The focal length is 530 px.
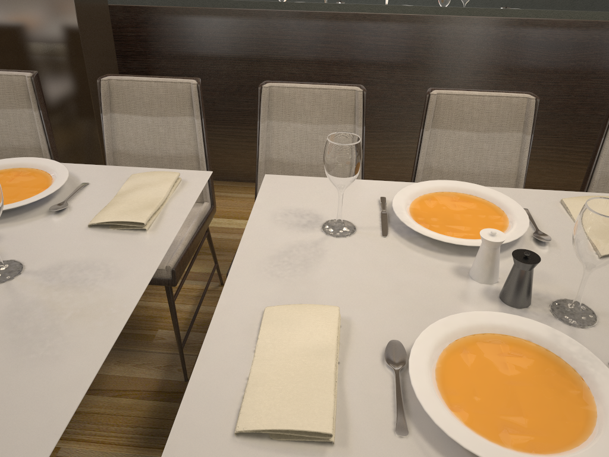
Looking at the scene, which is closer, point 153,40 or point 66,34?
point 66,34

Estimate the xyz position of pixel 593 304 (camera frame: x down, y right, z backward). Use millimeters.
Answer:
(190, 561, -1022)

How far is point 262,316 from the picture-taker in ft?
3.20

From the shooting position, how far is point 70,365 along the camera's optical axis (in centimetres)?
86

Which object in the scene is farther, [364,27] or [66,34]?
[364,27]

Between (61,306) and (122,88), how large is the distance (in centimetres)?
105

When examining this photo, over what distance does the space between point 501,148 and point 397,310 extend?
101 centimetres

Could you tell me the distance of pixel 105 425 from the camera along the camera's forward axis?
65.1 inches

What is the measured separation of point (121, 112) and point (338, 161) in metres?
1.06

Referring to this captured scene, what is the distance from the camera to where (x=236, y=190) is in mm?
3058

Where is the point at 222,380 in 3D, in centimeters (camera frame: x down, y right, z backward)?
(28, -13, -84)

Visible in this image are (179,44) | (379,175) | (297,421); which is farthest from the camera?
(379,175)

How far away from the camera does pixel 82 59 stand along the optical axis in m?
2.27

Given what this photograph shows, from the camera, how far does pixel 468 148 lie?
179 centimetres

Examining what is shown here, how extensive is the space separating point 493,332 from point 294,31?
7.02ft

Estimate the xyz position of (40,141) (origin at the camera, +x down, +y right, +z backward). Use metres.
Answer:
(-0.24, -0.96, -1.92)

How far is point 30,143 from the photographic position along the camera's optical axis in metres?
1.95

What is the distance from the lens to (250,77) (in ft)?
9.32

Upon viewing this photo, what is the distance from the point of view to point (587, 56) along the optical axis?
2629 mm

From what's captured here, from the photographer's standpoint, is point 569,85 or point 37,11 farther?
point 569,85

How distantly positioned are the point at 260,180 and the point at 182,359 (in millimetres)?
670

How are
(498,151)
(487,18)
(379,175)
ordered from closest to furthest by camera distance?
1. (498,151)
2. (487,18)
3. (379,175)

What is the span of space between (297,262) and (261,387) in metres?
0.36
